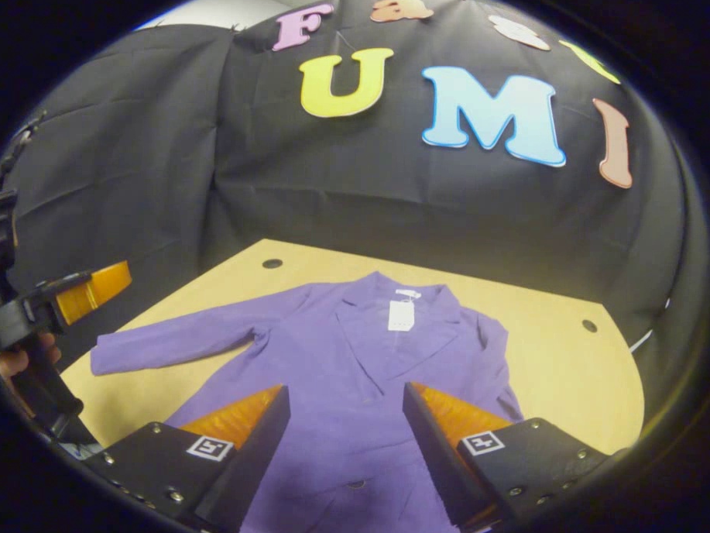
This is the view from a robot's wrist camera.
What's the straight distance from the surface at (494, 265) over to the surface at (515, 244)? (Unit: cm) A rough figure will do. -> 8
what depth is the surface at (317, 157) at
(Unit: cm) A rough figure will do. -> 65
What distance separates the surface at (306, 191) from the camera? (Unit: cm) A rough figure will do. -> 70
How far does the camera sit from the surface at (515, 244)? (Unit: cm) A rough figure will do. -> 52
